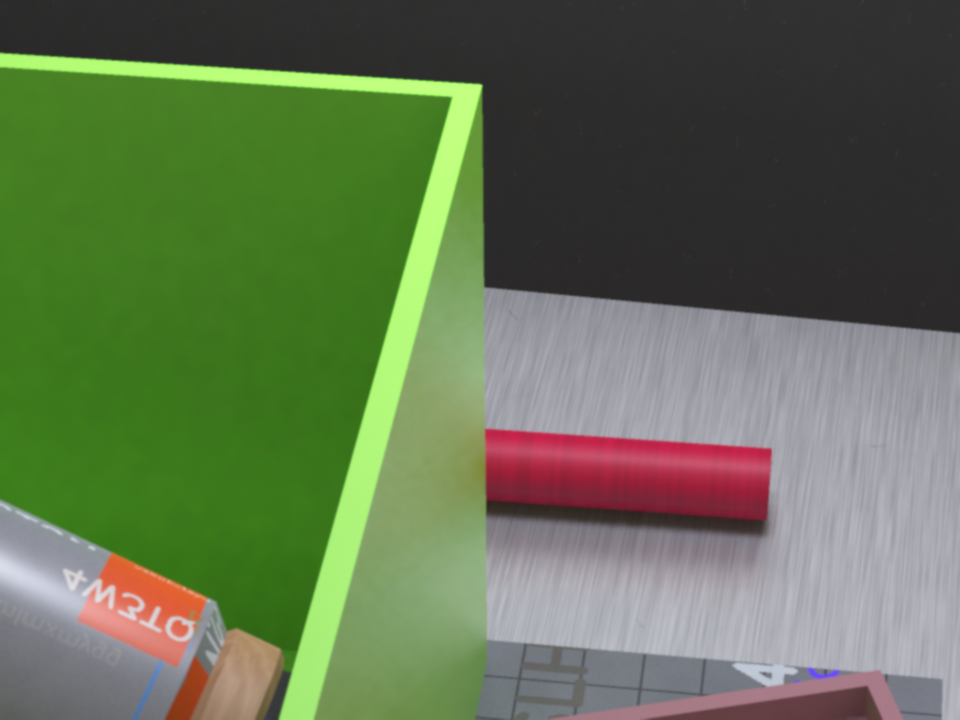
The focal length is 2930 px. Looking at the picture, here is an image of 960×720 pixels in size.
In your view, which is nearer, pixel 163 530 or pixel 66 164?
pixel 66 164

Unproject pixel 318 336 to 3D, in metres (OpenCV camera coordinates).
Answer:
(-0.049, -0.007, 0.884)

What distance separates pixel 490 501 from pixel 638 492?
0.181 feet

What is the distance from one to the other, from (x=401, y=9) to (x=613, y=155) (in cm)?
11.1

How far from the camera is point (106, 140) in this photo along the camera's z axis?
33.54 inches

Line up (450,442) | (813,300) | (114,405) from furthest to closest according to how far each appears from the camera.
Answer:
(813,300) → (114,405) → (450,442)

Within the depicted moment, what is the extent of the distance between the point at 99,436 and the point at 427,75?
1.218 ft

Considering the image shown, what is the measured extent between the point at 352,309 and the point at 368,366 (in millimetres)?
21

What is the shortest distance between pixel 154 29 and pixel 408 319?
548 mm

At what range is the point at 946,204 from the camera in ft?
4.064

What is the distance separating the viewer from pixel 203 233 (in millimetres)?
867

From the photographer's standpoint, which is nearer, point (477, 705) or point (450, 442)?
point (450, 442)

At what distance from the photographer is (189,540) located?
94.0 cm

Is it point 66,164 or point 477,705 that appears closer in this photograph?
point 66,164

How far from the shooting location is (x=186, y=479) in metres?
0.925

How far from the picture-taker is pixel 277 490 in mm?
922

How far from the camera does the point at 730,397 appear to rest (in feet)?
3.530

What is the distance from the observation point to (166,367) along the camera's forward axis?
0.899 m

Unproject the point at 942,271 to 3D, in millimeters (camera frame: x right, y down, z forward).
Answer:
(199, -38, 1259)

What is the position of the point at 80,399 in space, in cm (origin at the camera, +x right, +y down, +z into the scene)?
(-12.4, 1.2, 91.1)

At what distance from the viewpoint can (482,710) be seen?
943 mm

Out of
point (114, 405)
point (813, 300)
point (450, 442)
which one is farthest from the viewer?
point (813, 300)

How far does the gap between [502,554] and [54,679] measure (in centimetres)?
38.8
